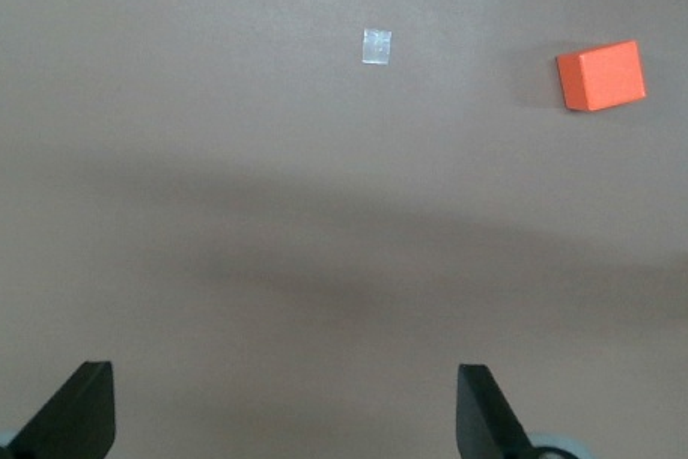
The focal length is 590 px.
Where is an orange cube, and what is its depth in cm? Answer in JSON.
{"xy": [601, 75], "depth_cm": 48.6}
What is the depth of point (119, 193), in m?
0.543
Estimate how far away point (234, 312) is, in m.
0.559
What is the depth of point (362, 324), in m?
0.562
